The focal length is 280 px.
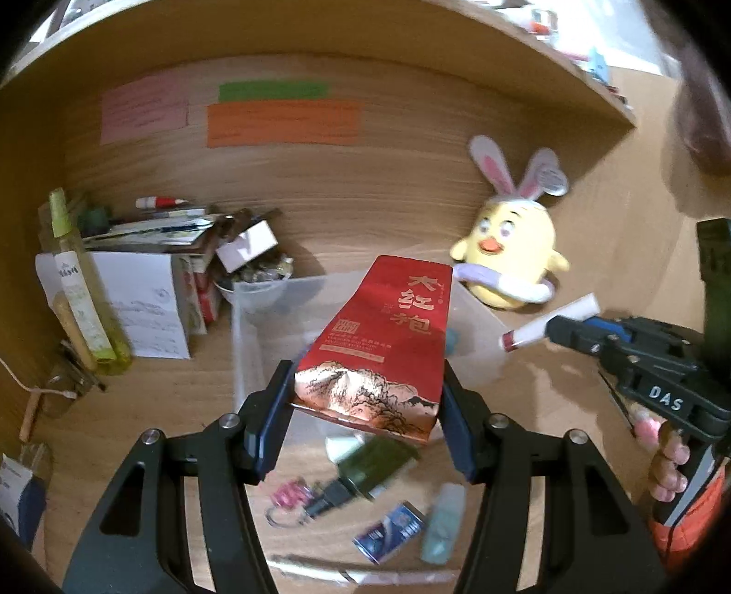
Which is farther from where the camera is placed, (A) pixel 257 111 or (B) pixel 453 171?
(B) pixel 453 171

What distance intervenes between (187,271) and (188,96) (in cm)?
23.2

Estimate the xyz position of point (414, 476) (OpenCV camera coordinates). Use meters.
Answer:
(0.041, 0.151, 0.203)

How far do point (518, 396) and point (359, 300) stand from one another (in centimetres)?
25.0

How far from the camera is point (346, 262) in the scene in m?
0.450

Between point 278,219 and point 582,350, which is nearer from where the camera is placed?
point 582,350

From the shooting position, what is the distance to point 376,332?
4.89 inches

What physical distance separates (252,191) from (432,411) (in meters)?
0.360

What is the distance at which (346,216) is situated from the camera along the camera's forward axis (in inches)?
16.09

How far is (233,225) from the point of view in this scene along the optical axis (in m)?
0.296

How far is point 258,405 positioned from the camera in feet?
0.278

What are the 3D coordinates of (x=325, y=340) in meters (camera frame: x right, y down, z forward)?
(-0.017, 0.018, 0.117)

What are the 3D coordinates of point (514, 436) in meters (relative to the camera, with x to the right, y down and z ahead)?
(0.043, 0.040, 0.066)

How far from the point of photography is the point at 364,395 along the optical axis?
0.098 meters

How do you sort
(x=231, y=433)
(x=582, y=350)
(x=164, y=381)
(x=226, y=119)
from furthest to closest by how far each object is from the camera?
(x=226, y=119), (x=164, y=381), (x=582, y=350), (x=231, y=433)

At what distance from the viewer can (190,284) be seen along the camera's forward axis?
0.920ft

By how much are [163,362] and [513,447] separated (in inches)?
13.61

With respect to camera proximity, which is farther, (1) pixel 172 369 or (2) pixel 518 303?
(2) pixel 518 303

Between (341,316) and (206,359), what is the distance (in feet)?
0.766

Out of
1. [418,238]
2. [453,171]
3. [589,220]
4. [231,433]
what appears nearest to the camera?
[231,433]

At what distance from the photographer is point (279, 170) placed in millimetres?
343

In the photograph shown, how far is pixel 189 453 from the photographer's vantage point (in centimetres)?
6.4

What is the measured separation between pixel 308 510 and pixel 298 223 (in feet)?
1.161
